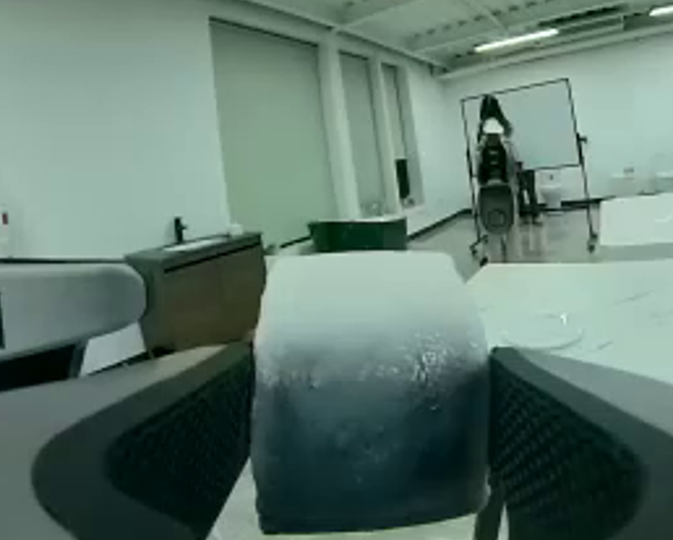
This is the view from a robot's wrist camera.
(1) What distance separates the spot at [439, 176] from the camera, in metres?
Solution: The camera sees the spot at [439, 176] at a depth of 5.11 m.
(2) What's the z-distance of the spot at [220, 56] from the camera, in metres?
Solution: Seen from the camera, the spot at [220, 56] lies at a depth of 2.98 m.
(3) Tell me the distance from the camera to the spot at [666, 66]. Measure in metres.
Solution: The spot at [666, 66] appears at a camera distance of 3.44 m.
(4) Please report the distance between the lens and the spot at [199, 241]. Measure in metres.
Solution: The camera depth at the spot at [199, 241] is 2.70 m.
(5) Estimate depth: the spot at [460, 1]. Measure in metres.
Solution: The z-distance from the camera to the spot at [460, 1] is 3.50 m.
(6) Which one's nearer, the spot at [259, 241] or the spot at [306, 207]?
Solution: Comparing the spot at [259, 241] and the spot at [306, 207], the smaller distance from the camera belongs to the spot at [259, 241].
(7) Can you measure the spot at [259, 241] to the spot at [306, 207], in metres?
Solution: The segment joining the spot at [259, 241] and the spot at [306, 207] has a length of 1.30 m.
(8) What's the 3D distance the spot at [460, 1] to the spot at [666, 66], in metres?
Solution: Measured in 3D, the distance from the spot at [460, 1] to the spot at [666, 66] is 2.84 m.
